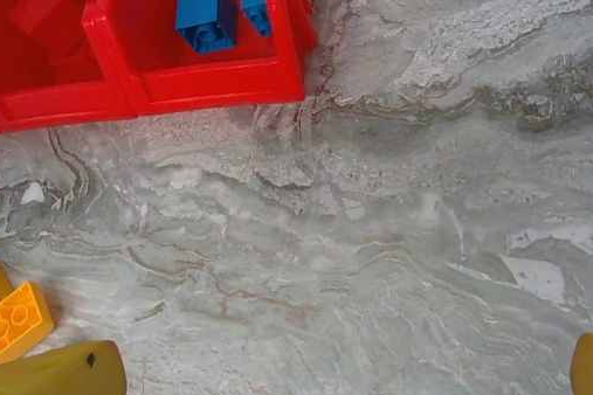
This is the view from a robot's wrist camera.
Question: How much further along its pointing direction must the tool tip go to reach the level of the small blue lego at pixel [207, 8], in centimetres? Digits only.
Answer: 26.8

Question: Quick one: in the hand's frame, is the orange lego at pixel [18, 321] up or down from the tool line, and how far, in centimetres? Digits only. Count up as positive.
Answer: -13.5

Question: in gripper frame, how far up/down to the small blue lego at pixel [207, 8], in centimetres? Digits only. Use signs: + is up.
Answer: 5.0

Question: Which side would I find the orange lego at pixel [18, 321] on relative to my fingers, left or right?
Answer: left

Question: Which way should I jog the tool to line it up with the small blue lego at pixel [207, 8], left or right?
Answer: left

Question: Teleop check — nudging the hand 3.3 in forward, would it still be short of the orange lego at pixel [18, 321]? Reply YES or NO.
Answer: YES

